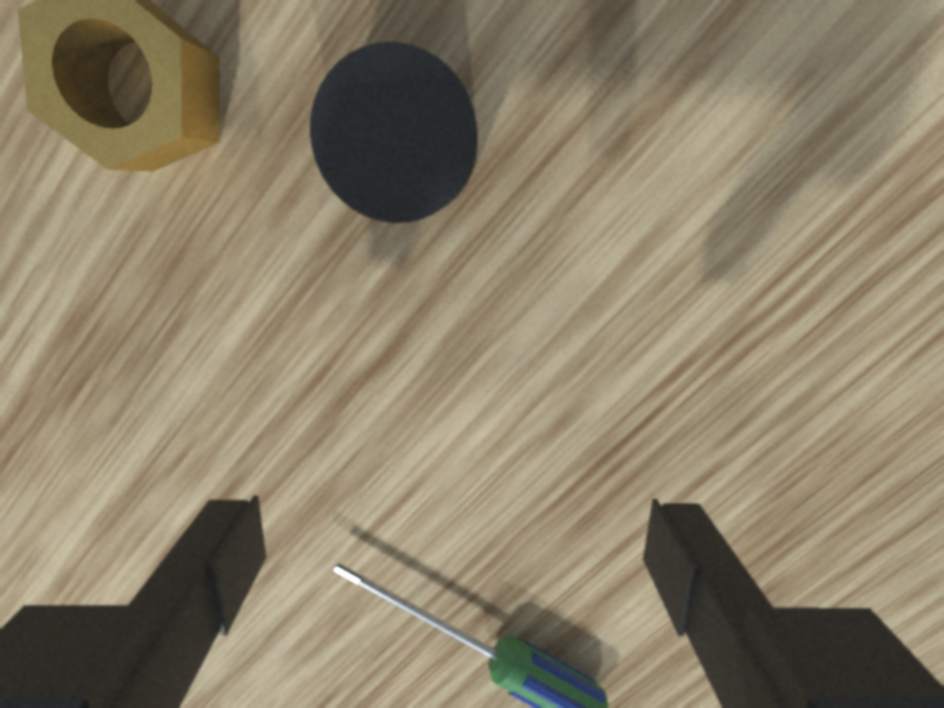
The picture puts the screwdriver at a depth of 192 mm.
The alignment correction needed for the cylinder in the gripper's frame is 14 mm to the left and 88 mm up.
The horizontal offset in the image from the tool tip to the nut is 98 mm to the left.
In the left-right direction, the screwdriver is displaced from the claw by 18 mm to the right.
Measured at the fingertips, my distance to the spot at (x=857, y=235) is 147 mm.
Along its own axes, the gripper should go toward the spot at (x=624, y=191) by 50 mm to the right and 73 mm up.
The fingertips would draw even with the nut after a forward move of 52 mm.
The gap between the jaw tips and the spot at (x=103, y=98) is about 151 mm.
